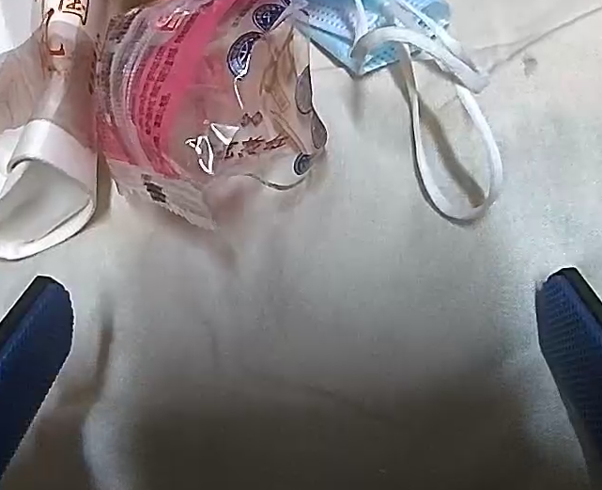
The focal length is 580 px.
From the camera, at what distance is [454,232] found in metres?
0.123

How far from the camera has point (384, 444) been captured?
0.349 ft

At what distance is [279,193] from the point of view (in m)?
0.145

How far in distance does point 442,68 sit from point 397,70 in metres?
0.014

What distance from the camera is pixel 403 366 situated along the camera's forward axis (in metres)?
0.113

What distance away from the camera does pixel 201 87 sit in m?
0.114

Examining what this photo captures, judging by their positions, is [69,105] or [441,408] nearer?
[441,408]

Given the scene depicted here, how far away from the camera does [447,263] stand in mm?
121

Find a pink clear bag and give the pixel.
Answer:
(201,87)

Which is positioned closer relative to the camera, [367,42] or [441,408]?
[441,408]

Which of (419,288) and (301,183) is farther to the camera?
(301,183)

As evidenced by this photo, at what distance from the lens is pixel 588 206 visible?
0.114 metres

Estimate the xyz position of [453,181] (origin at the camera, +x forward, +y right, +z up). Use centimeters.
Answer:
(12.9, 3.5, 1.4)

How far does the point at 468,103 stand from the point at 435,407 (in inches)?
2.93

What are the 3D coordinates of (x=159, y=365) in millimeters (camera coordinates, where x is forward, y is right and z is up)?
(133, -33, -29)

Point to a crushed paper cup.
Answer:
(30,98)

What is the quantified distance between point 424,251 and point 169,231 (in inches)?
2.68

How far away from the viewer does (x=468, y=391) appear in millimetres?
106

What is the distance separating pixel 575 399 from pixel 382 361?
0.039 meters
